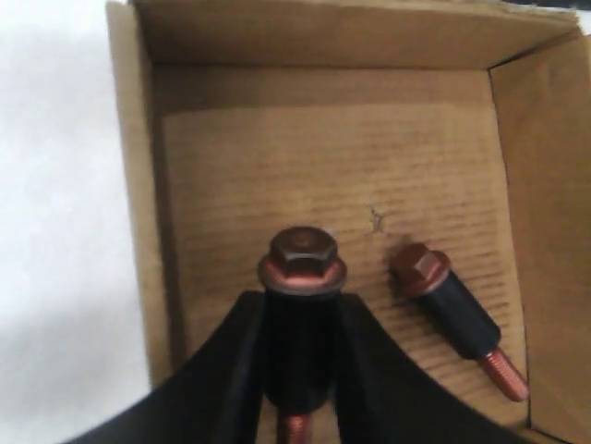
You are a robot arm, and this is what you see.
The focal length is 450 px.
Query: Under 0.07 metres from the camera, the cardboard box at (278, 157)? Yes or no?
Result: No.
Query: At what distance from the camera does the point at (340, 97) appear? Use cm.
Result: 15.8
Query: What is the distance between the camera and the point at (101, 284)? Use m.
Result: 0.128
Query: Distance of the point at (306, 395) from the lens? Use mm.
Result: 109
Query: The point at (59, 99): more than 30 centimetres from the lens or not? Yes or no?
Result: No.
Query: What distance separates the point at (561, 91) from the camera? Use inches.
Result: 6.2
